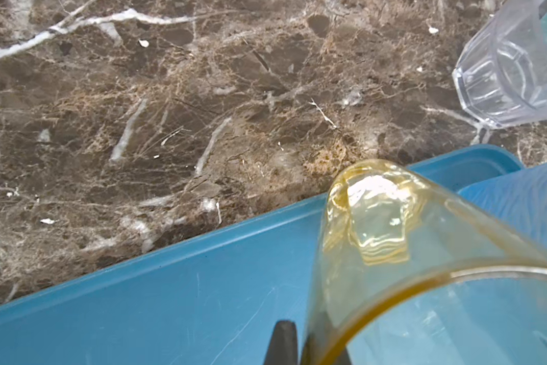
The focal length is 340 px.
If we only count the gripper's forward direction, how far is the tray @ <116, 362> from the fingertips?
6.6 cm
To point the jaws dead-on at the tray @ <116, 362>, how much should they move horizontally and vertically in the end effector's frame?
10.8 cm left, 10.7 cm down
